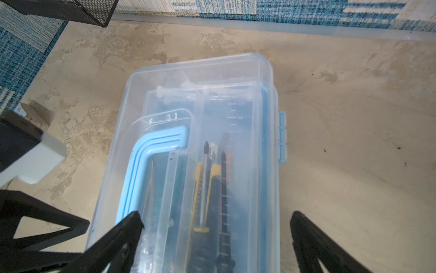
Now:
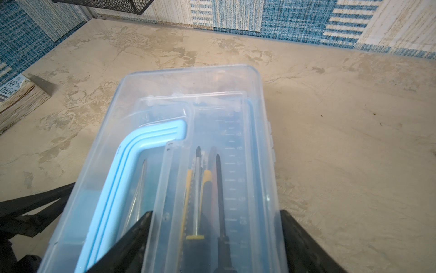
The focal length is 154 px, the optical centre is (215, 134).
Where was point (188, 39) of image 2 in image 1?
[169, 38]
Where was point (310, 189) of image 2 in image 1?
hidden
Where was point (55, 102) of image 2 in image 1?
[53, 133]
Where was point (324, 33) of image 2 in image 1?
[345, 10]
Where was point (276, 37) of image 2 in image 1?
[278, 19]
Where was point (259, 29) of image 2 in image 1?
[254, 11]
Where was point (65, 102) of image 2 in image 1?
[61, 132]
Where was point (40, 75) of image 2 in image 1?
[37, 100]
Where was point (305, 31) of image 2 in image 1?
[317, 9]
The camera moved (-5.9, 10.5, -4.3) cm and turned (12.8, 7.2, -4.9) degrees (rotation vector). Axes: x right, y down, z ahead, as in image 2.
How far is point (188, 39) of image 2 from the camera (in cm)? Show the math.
In image 1: (169, 38)
Lens distortion: small, but non-square pixels can throw off triangulation
Depth ≈ 40.4 cm
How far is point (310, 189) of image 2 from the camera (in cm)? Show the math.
In image 1: hidden, so can't triangulate
Depth ≈ 20.2 cm
